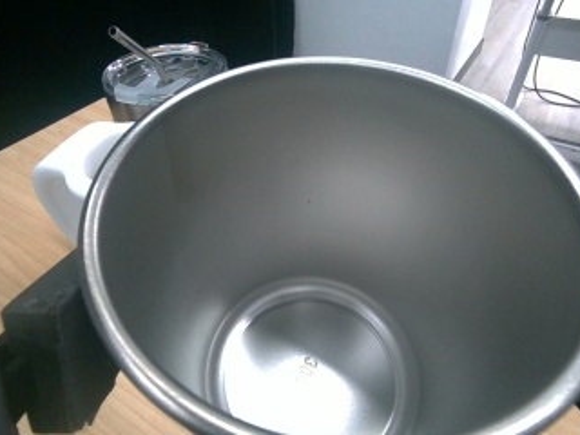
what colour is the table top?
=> It's a light wood brown.
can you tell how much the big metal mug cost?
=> No, the photo doesn't show what it cost.
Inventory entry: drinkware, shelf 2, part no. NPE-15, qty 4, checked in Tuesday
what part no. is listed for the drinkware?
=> NPE-15
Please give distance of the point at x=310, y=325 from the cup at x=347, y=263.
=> About 0.023 m.
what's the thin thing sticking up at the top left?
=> A metal drinking straw
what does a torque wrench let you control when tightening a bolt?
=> The torque applied to it
